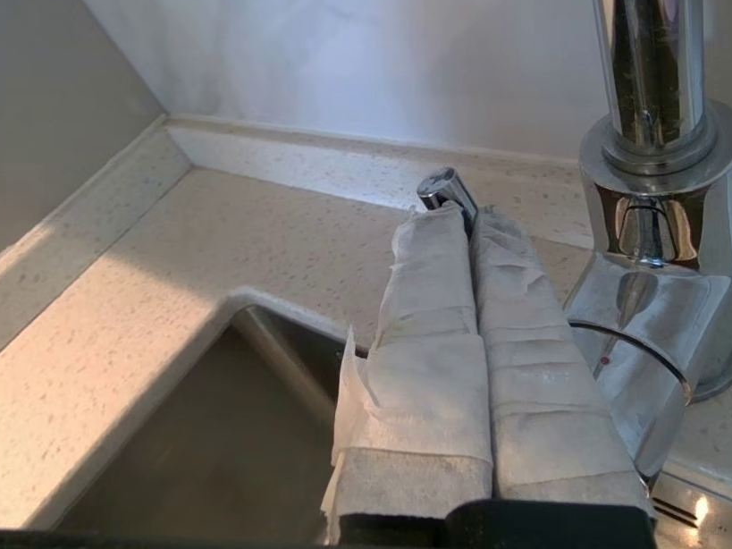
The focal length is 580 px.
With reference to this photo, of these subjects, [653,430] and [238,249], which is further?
[238,249]

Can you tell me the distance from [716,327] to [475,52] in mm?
152

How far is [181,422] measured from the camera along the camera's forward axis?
14.69 inches

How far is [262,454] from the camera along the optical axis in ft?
1.405

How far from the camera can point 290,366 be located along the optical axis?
0.410m

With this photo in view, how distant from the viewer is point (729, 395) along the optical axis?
0.218 m

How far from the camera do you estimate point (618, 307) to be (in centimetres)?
17.5

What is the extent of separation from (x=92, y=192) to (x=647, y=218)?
0.424 m

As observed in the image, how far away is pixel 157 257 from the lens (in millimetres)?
437

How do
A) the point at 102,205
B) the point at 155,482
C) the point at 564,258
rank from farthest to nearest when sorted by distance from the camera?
the point at 102,205
the point at 155,482
the point at 564,258

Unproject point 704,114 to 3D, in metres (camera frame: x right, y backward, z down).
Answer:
(0.094, -0.152, -0.044)

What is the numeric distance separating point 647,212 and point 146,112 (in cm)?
43.5

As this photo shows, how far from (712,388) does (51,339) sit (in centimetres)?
40.7

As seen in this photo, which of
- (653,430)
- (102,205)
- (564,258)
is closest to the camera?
(653,430)

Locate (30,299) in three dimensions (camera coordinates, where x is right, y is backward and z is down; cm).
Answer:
(-24.7, -44.5, 1.9)

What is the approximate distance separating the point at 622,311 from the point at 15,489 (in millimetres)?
332

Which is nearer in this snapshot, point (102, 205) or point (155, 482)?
point (155, 482)

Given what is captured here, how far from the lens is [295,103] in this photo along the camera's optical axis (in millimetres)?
369

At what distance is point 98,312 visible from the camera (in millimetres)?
417

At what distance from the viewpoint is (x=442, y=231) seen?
11.0 centimetres

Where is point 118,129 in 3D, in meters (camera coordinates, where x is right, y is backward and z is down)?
(-0.199, -0.478, -0.118)

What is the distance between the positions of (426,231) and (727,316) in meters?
0.137
